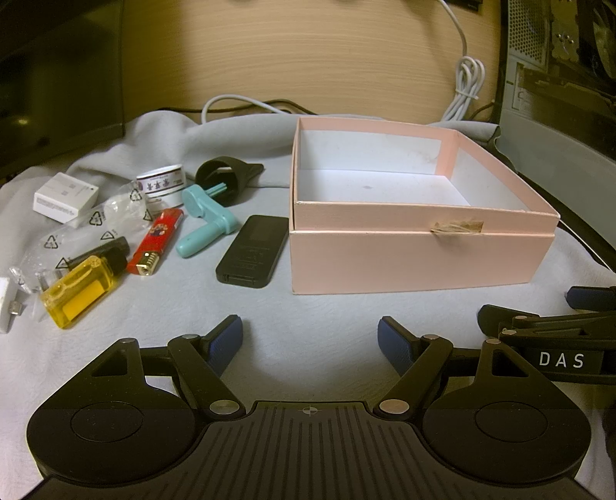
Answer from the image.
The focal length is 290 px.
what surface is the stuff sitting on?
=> It's sitting on a light grey cloth.
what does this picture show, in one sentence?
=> It shows a black robot gripper in front of an open pink box and an assortment of small objects.
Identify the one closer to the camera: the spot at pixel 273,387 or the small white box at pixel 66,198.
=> the spot at pixel 273,387
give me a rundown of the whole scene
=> A black two-fingered gripper is in the foreground, facing an open pink box with a white interior. To the left of the box is a loose group of small items, including a red lighter, a teal T-shaped piece, a black rectangular block, a yellow item and a small white box. Behind them are some cables and a wood-grain panel.
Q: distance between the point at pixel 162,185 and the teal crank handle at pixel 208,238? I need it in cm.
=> 9.0 centimetres
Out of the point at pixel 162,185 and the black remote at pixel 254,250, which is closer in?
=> the black remote
